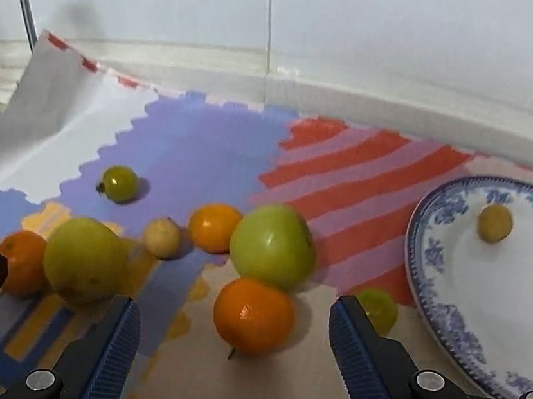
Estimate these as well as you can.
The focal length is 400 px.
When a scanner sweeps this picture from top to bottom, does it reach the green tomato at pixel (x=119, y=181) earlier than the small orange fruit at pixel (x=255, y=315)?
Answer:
yes
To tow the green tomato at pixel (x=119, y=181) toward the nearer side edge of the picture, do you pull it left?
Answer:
yes
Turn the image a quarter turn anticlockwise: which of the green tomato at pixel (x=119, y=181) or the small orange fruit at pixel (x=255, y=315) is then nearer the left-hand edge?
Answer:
the green tomato
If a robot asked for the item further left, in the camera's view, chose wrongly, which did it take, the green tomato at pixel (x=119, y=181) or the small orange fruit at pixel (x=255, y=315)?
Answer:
the small orange fruit
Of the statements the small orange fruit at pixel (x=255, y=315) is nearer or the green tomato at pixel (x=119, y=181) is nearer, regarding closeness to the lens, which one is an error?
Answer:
the green tomato is nearer
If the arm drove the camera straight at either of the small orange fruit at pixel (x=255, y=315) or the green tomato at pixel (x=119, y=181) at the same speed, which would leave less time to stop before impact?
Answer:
the small orange fruit
